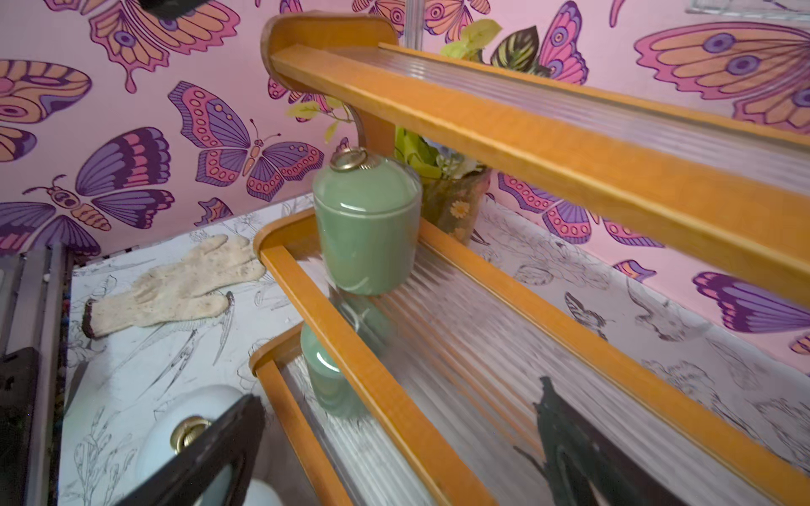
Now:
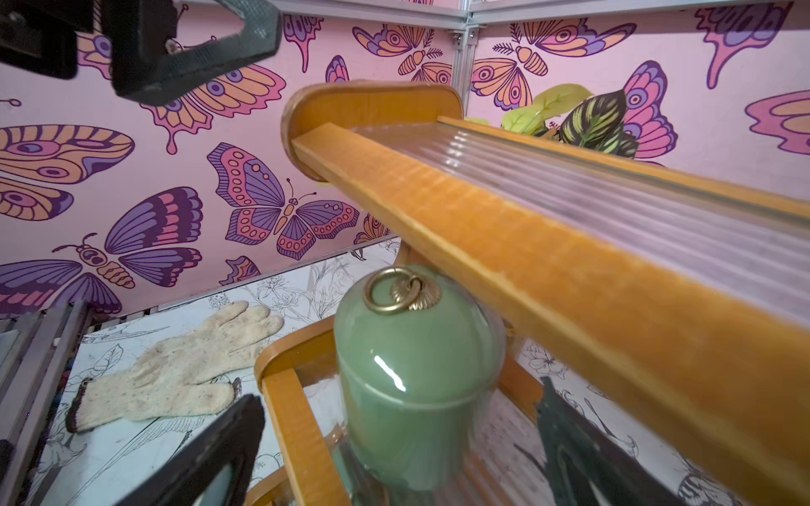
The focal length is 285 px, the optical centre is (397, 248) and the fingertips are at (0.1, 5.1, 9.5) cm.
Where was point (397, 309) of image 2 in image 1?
[352, 167]
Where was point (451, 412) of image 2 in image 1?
[393, 219]
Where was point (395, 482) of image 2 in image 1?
[363, 289]
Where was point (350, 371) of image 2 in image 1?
[327, 207]
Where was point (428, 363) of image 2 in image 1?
[375, 195]
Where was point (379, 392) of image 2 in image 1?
[348, 214]
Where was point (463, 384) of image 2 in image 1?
[397, 203]
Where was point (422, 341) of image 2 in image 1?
[369, 184]
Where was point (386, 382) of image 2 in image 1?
[348, 211]
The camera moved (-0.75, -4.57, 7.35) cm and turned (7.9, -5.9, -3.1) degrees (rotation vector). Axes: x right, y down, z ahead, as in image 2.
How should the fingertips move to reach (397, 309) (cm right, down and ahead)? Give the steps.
Match in image 1: (352, 167)
Lens distortion: small, but non-square pixels can throw off triangulation
Depth by eye ~ 11.5 cm
Right of the camera ~ 0.0 cm
Down from the camera ~ 2.3 cm
Offset = (right, down, depth) - fingertips = (0.0, 2.3, 11.5) - (0.1, 5.1, 9.5) = (-0.1, -2.8, 2.0) cm
Between the fingers? no
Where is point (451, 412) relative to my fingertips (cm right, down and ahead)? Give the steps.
Match in image 1: (393, 219)
Lens distortion: small, but non-square pixels can throw off triangulation
Depth by eye ~ 10.5 cm
Right of the camera ~ 2.0 cm
Down from the camera ~ 5.6 cm
Offset = (right, down, depth) - fingertips = (2.0, 5.6, 10.5) - (0.1, 5.1, 9.5) = (1.9, 0.5, 1.0) cm
Between the fingers? maybe
